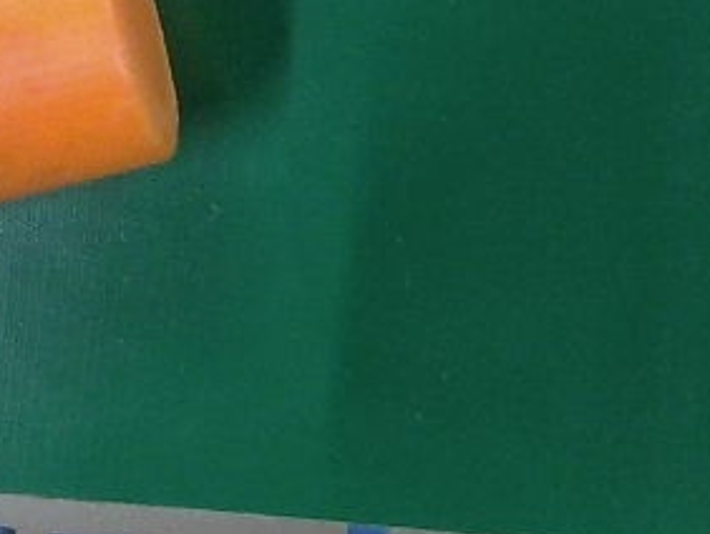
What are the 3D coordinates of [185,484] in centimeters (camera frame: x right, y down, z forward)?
(-3.1, 4.0, 22.0)

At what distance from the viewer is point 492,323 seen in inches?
8.56

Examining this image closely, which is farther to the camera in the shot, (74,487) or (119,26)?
(74,487)

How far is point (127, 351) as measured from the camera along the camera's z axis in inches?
8.51

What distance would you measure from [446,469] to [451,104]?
6.7 centimetres

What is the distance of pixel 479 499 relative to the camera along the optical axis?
223 mm

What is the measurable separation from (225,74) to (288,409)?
0.205 feet

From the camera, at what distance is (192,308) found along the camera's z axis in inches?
8.48

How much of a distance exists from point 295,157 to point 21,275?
0.055 m

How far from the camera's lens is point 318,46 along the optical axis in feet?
0.682

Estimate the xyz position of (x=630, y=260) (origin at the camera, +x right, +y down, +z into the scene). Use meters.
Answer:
(0.050, -0.001, 0.216)

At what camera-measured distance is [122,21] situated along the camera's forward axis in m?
0.172

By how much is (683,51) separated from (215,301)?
0.313 feet

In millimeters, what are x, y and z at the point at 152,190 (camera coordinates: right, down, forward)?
(-37, -14, 212)

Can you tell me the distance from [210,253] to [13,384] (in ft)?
0.144

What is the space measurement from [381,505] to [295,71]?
0.266 ft

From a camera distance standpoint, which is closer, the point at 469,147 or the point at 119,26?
the point at 119,26

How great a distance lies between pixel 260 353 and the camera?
0.217 meters

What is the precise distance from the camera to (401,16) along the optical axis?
207mm

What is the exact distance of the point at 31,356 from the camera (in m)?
0.216
